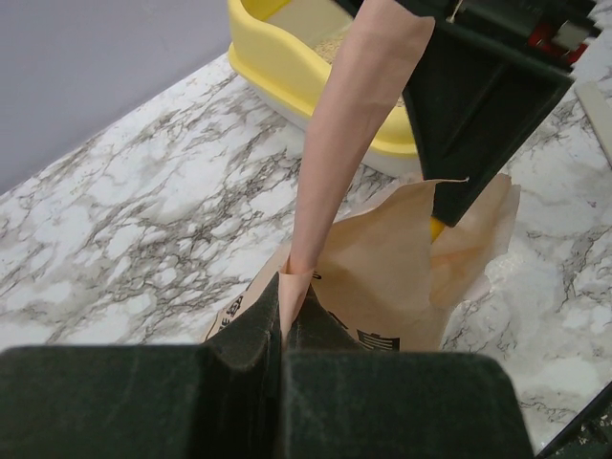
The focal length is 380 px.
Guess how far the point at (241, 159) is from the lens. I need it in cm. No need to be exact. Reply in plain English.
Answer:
Relative to the camera, the point at (241, 159) sits at a depth of 52 centimeters.
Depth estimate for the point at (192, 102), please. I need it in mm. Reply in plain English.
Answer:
The estimated depth of the point at (192, 102) from the camera is 616 millimeters.
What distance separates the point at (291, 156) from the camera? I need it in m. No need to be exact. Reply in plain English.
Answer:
The distance between the lens and the point at (291, 156) is 0.50 meters.
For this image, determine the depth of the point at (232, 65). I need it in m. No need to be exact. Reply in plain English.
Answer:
The point at (232, 65) is at a depth of 0.49 meters.
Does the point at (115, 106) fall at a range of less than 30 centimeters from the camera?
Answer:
No.
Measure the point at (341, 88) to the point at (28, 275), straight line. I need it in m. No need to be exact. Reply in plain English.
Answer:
The distance of the point at (341, 88) from the point at (28, 275) is about 0.57 meters.
